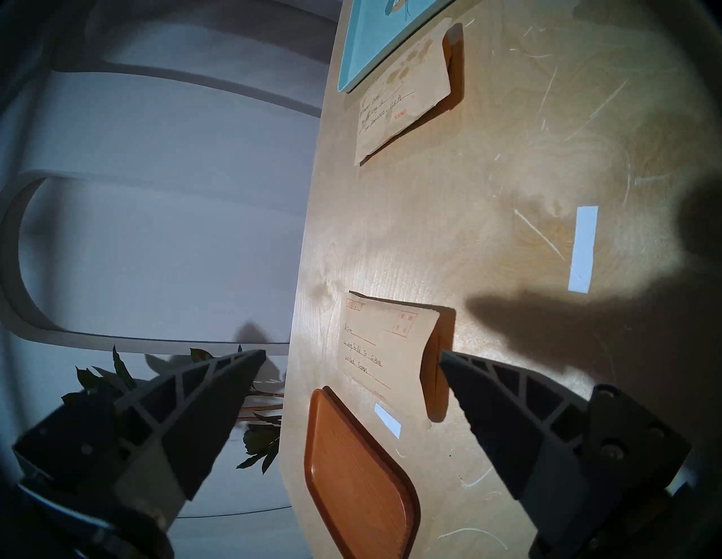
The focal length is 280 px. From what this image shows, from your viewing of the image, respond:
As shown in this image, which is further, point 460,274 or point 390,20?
point 390,20

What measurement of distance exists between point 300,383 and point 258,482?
1755 millimetres

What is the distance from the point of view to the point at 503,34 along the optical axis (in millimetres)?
168

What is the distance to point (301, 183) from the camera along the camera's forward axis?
1428 mm

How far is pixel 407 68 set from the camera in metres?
0.234

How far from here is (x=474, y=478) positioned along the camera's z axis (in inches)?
6.44

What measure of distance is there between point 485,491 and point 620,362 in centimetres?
11.7

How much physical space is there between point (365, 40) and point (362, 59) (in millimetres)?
38

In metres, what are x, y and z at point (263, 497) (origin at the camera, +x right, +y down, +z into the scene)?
(-0.650, 1.530, 1.689)

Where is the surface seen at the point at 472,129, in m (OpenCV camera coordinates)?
(0.088, -0.113, 0.196)

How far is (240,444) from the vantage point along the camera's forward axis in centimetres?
156.5

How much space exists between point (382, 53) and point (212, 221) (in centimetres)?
135.2

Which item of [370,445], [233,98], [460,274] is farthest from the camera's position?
[233,98]

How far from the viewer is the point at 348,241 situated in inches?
14.58

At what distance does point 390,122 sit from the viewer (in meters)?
0.259

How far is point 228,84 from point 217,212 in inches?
28.77

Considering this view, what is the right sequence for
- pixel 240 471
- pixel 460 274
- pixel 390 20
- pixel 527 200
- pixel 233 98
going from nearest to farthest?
pixel 527 200 → pixel 460 274 → pixel 390 20 → pixel 233 98 → pixel 240 471

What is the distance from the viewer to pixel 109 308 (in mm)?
1225

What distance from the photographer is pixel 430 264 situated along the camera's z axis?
0.742 feet

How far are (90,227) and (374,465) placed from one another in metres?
1.676

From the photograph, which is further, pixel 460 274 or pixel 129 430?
pixel 460 274

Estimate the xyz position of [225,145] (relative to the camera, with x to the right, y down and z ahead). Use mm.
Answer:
(-633, -637, 1241)

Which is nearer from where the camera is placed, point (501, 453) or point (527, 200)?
point (501, 453)
